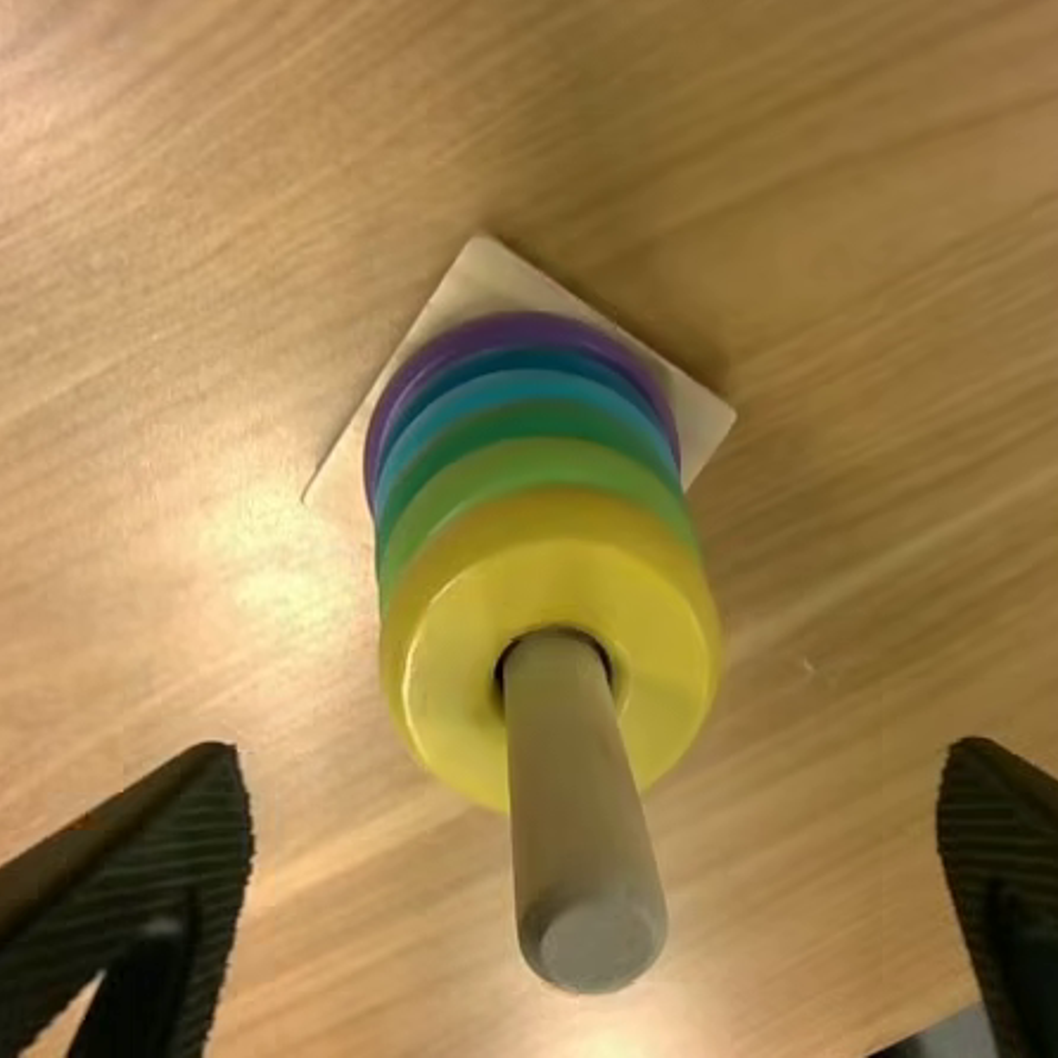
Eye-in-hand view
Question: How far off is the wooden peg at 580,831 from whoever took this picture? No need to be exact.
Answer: 0.09 metres

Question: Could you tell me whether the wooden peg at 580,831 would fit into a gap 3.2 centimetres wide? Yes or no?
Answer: yes

